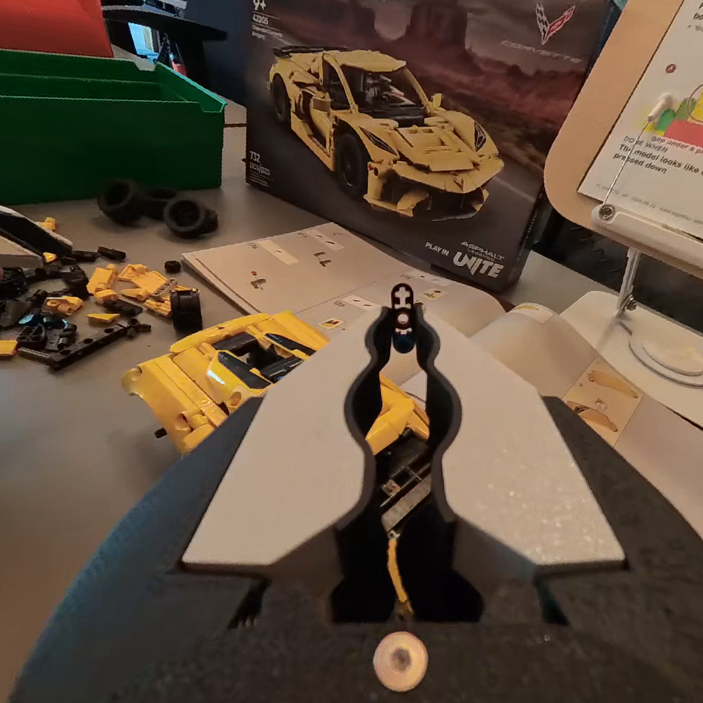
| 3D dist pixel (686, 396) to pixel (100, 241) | 0.57 m. |
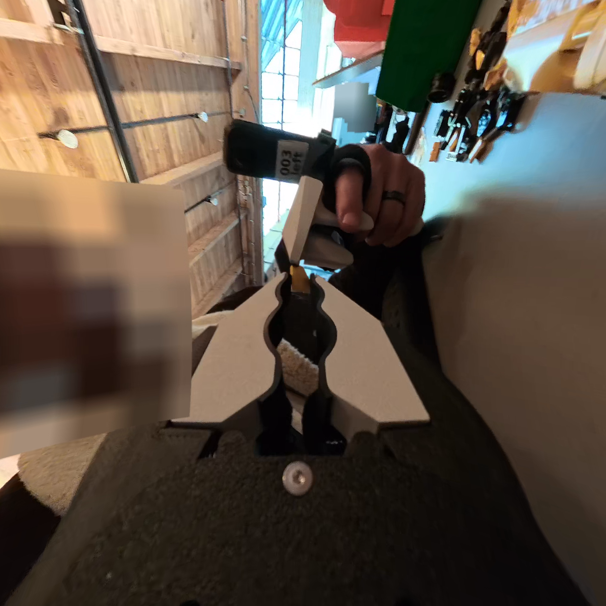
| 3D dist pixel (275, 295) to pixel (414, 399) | 0.07 m. |
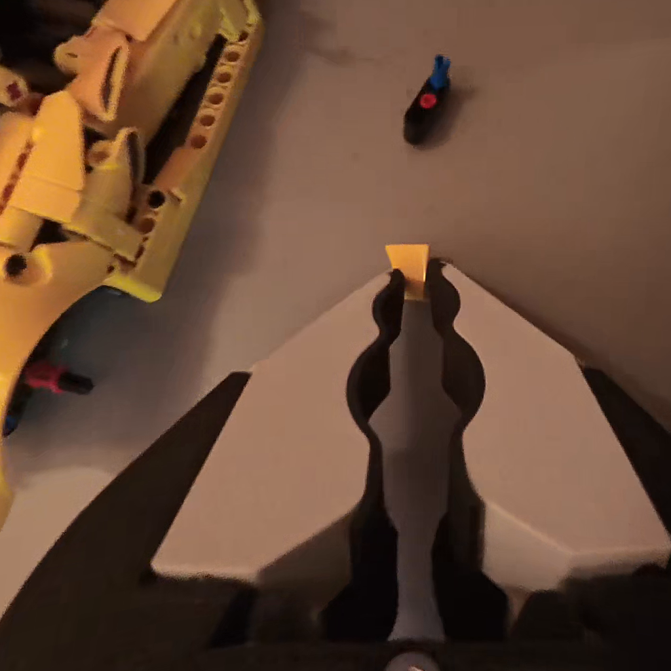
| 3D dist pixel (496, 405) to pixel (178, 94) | 0.14 m. |
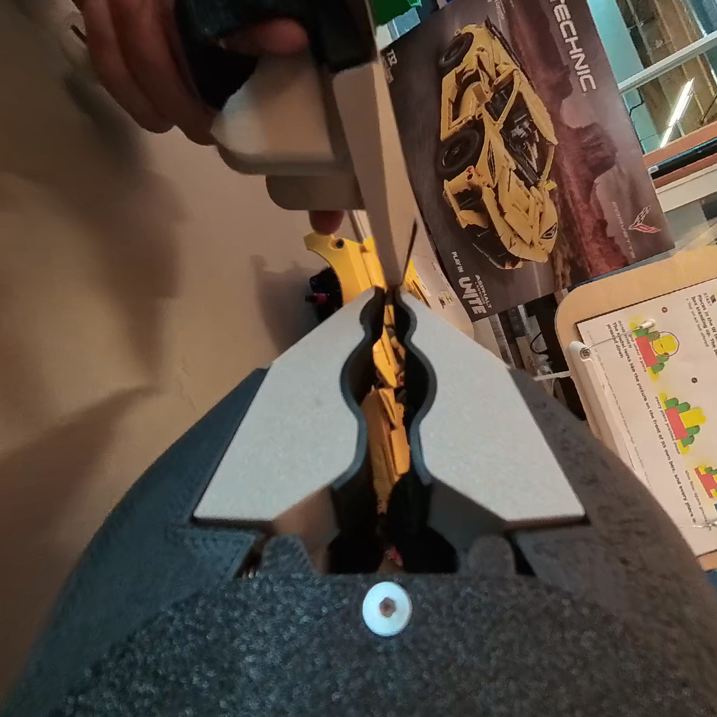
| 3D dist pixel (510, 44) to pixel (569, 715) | 0.59 m. |
